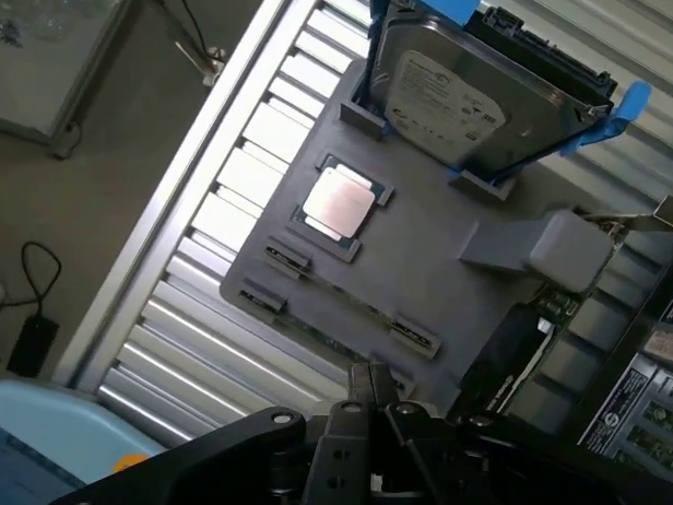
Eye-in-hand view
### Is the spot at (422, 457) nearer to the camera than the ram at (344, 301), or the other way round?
spot at (422, 457)

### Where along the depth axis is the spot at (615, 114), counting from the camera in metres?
0.167

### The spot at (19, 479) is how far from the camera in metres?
0.301

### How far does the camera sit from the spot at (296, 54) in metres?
0.335

